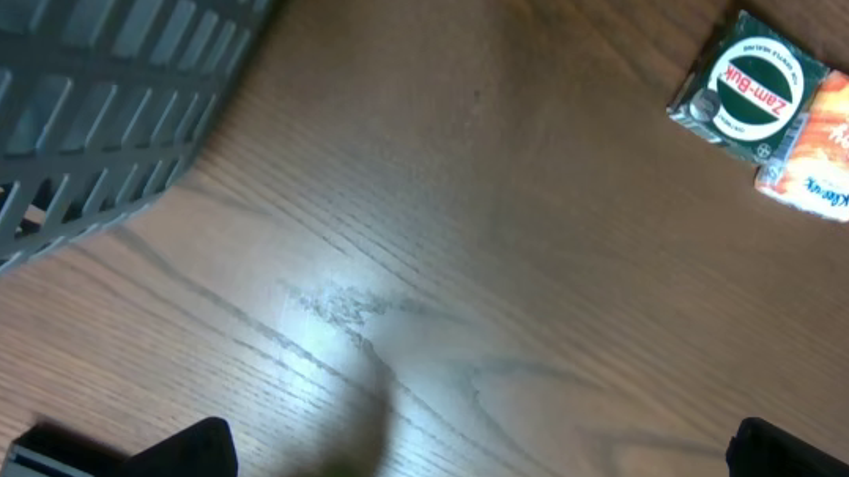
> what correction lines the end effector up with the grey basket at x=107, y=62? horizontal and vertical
left: 11.9 cm, then up: 6.0 cm
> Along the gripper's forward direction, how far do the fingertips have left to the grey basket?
10.5 cm
